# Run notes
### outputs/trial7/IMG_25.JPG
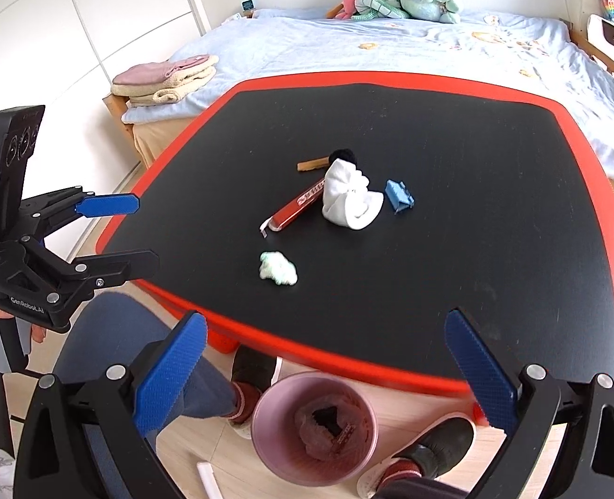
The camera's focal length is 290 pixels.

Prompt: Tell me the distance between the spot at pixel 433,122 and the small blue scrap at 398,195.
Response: Around 0.168 m

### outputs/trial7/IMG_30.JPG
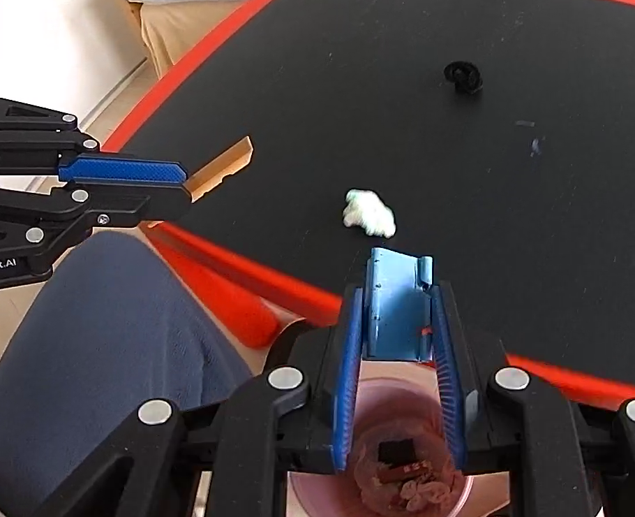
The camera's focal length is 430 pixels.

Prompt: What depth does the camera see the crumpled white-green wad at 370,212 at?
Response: Around 0.266 m

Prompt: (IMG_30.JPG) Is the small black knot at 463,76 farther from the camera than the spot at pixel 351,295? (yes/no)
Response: Yes

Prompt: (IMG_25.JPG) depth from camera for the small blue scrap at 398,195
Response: Around 0.272 m

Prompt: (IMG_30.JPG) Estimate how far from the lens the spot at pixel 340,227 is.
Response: Around 0.288 m

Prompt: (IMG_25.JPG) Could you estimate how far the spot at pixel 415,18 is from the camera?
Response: Around 0.935 m

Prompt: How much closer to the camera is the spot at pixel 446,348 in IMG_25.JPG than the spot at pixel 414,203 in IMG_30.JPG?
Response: 0.089 m

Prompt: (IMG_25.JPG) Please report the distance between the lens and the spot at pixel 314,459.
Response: Around 0.496 m

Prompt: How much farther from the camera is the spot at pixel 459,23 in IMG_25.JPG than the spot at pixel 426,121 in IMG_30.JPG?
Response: 0.528 m

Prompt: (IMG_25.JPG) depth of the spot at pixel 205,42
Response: Around 0.960 m

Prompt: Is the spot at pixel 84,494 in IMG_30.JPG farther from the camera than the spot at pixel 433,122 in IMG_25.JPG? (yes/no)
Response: No

